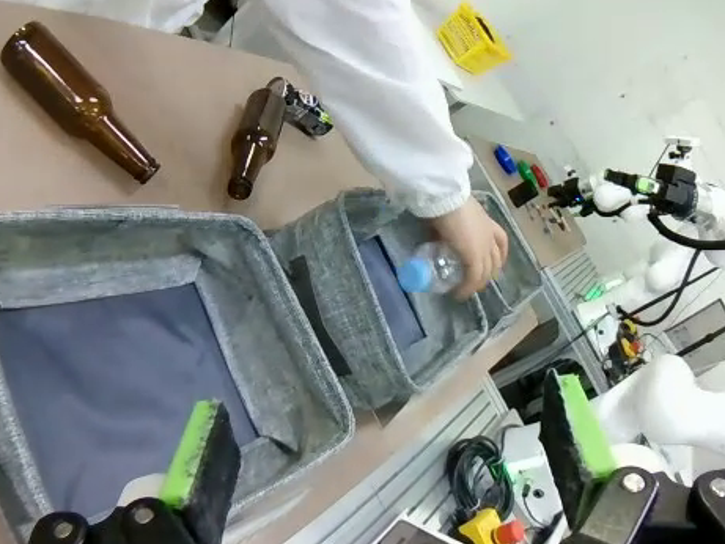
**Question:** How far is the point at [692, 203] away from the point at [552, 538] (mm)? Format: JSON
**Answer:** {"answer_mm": 680}

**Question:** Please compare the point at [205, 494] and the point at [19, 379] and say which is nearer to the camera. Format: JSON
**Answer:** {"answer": "point at [205, 494]"}

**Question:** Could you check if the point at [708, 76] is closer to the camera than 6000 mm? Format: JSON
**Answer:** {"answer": true}

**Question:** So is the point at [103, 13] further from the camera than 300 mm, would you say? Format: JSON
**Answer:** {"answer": true}

